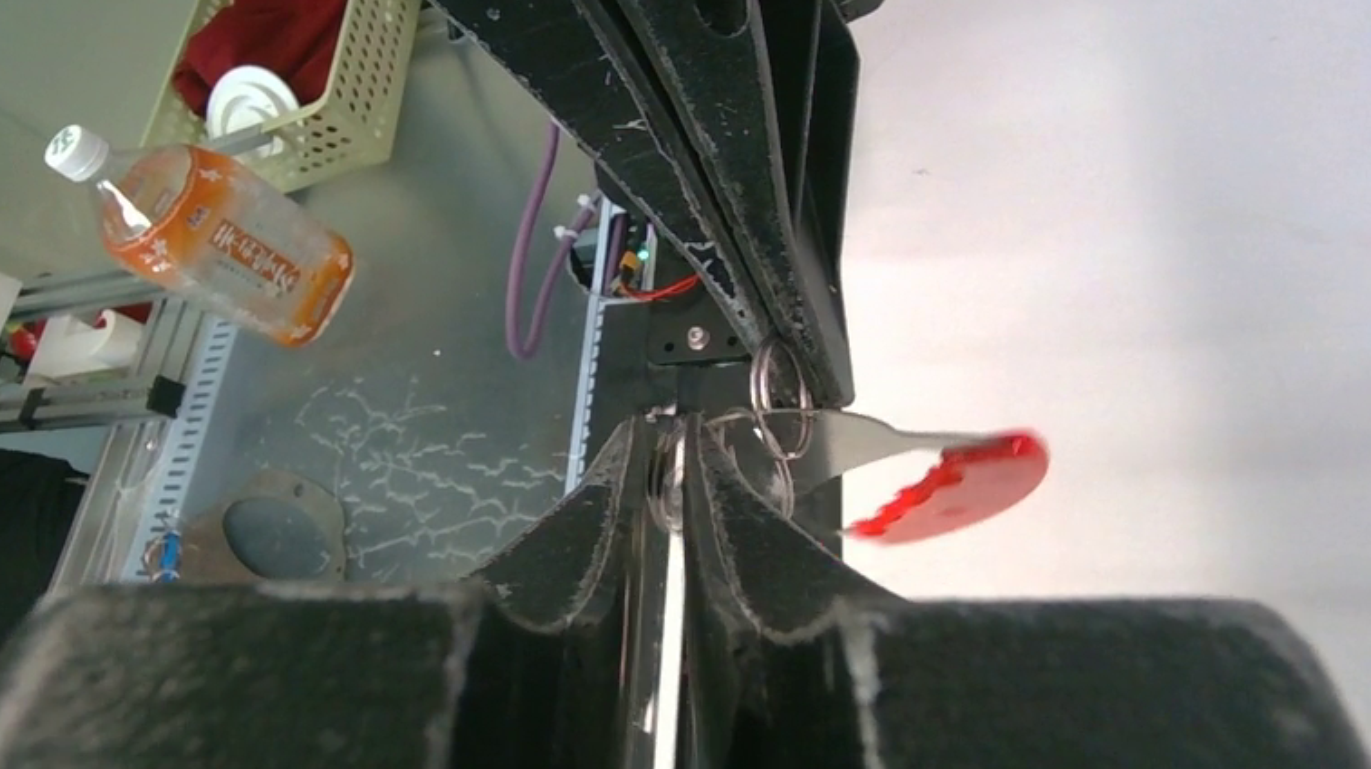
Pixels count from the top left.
If the camera rolled a half turn around its lens axis, which side of the image would the orange bottle near 203,228 be on, right or left?
Right

To slide the orange bottle near 203,228 away from the centre of the photo, which side of it should I push, right or left?
Right

